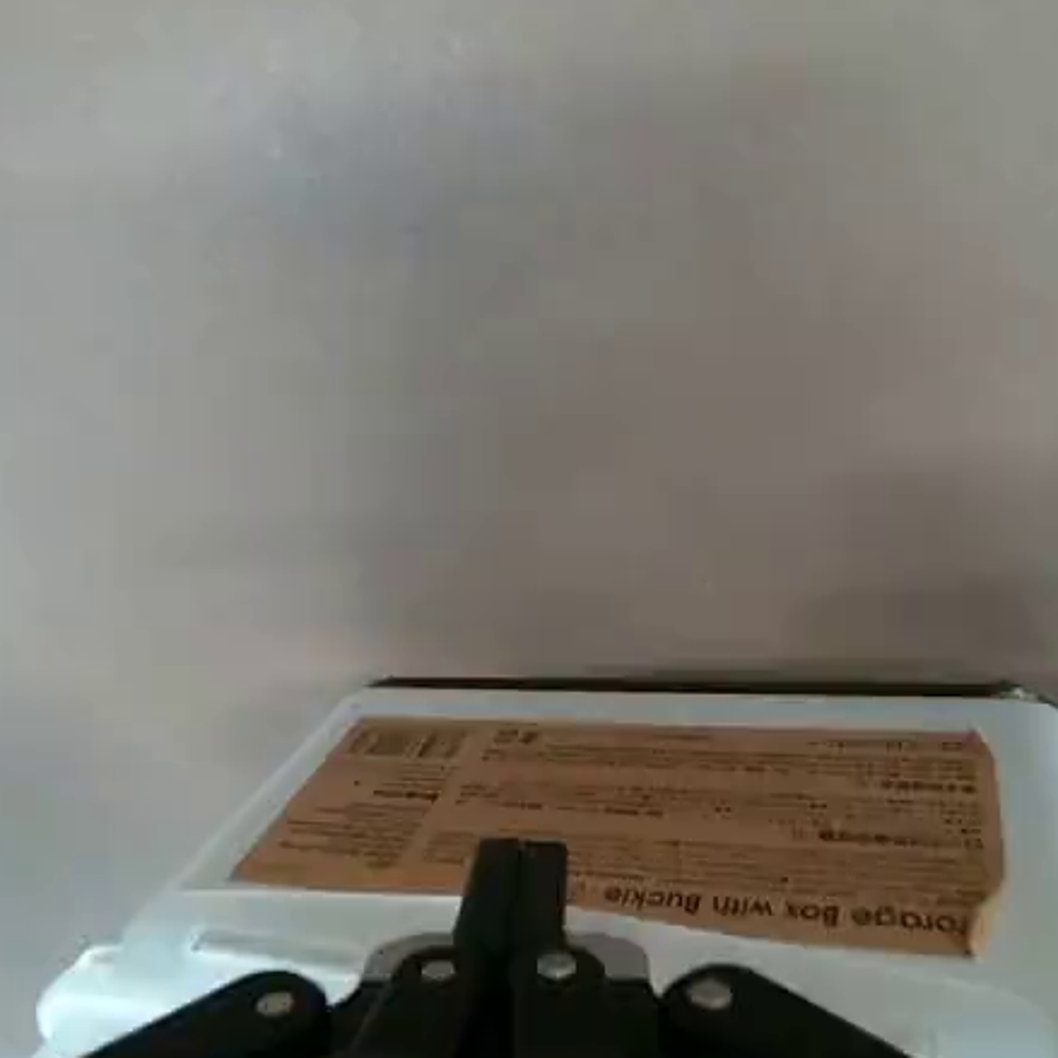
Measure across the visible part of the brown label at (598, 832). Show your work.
Actual size ~ 15.2 cm
Opposite edges: (272, 823), (1002, 845)
Apparent size = sqrt((1002 - 272)**2 + (845 - 823)**2) = 730 px
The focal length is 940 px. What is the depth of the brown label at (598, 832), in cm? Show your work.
Distance = focal length * actual size / apparent size = 940 * 15.2 / 730 = 19.6 cm
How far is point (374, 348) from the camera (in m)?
0.22
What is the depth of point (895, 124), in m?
0.17
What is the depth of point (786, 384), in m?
0.20
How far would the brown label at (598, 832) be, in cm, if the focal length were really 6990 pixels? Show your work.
Distance = focal length * actual size / apparent size = 6990 * 15.2 / 730 = 145.5 cm
